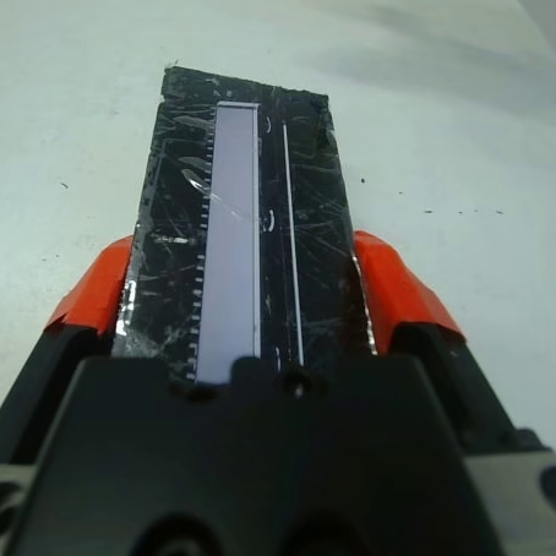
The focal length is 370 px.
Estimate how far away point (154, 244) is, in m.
0.104
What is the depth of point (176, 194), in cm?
11.3
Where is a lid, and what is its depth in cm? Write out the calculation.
Pixel: (241, 230)
Opposite edges: (138, 216), (353, 256)
Apparent size = sqrt((353 - 138)**2 + (256 - 216)**2) = 219 px
True size ~ 6.5 cm
Distance = focal length * true size / apparent size = 370 * 6.5 / 219 = 11.0 cm
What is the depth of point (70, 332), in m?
0.080
